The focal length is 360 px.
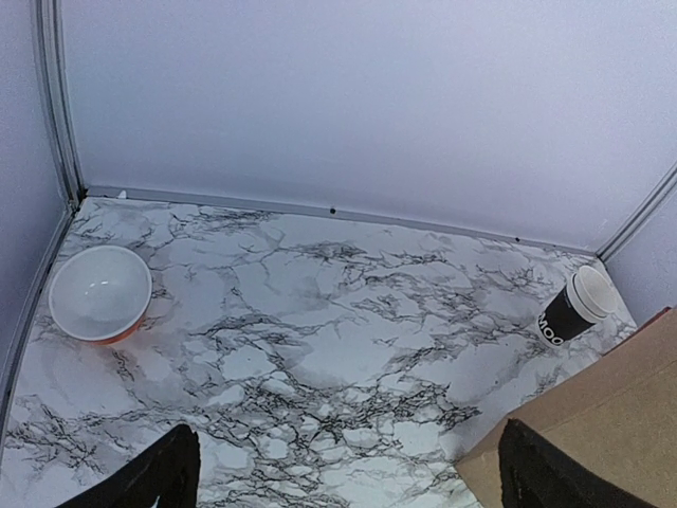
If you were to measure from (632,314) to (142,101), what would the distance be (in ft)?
3.68

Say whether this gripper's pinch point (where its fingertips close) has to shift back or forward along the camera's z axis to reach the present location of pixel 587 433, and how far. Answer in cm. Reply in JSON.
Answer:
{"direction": "forward", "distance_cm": 10.8}

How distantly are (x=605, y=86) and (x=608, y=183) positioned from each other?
254 millimetres

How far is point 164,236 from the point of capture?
1.448 feet

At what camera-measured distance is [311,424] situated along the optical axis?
1.125 ft

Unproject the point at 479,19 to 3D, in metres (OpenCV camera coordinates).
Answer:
(0.174, -0.311, 0.366)

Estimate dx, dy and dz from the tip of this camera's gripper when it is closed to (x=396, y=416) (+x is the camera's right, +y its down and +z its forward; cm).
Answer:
(5.7, 12.2, 28.2)

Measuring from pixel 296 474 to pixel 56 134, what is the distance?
1.752 feet

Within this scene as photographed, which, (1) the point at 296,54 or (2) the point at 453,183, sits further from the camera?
(2) the point at 453,183

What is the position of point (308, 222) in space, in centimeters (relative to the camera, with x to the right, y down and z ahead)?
(-5.5, -5.8, 53.6)

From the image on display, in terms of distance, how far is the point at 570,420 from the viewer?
0.706 ft

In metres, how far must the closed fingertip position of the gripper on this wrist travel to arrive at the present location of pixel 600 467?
0.24

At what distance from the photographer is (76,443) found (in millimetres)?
249

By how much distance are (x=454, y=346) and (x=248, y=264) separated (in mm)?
297

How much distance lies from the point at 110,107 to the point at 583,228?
3.147ft

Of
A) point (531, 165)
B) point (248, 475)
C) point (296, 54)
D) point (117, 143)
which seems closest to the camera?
point (248, 475)

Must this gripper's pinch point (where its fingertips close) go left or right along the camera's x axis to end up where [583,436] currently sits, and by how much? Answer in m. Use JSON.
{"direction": "right", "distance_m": 0.177}

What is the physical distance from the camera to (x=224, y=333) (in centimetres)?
38.2

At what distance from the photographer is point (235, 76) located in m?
0.40

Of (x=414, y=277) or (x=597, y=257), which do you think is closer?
(x=414, y=277)

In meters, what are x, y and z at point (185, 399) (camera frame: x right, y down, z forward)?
(-0.162, 0.140, 0.320)

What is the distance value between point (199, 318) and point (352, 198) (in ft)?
1.03

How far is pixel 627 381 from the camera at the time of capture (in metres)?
0.18

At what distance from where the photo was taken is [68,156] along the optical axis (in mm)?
404

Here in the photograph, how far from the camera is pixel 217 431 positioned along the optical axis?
12.23 inches

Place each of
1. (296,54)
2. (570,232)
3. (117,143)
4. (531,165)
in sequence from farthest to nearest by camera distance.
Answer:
(570,232)
(531,165)
(117,143)
(296,54)

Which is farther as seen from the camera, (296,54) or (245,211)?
(245,211)
